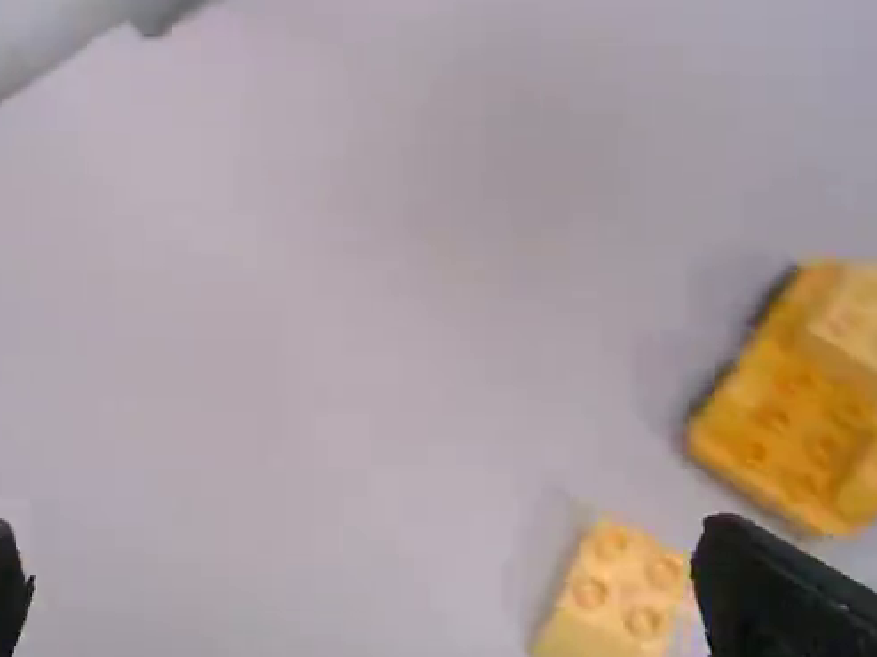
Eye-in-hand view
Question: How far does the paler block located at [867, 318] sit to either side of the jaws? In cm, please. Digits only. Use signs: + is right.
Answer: +16.3

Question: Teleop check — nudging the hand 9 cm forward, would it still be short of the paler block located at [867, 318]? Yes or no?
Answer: Yes

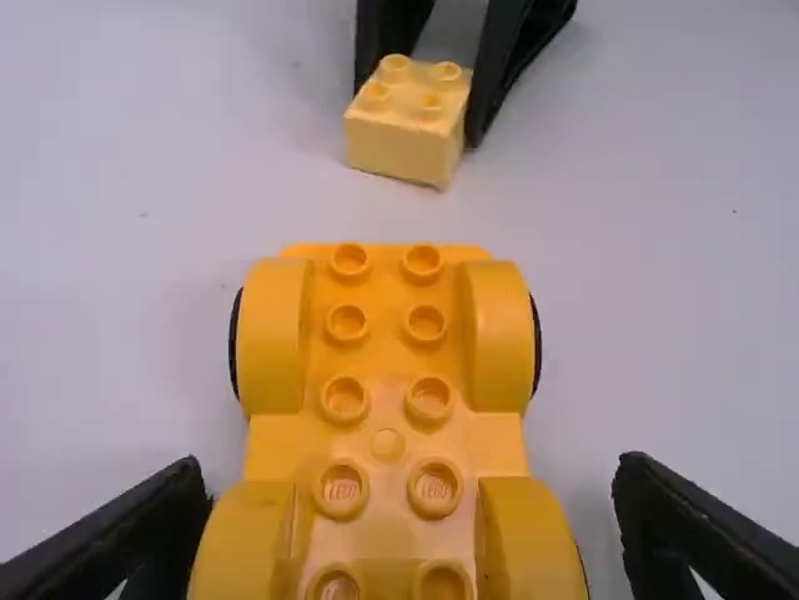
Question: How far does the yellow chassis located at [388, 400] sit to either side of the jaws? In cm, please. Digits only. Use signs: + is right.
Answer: -0.4

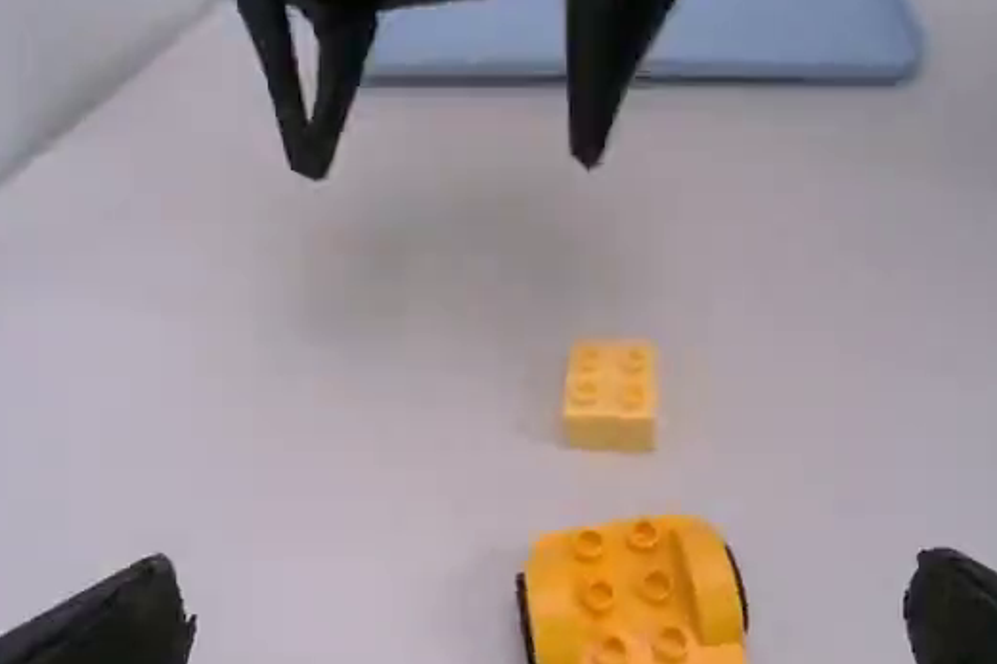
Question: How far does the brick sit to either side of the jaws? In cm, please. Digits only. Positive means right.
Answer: +2.2

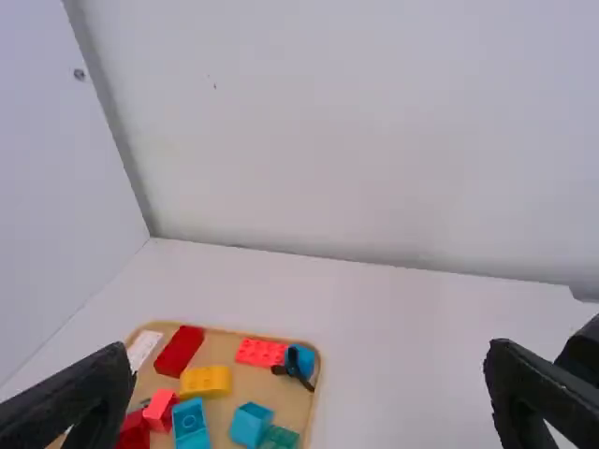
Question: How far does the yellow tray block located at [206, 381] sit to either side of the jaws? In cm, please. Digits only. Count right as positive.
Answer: -11.7

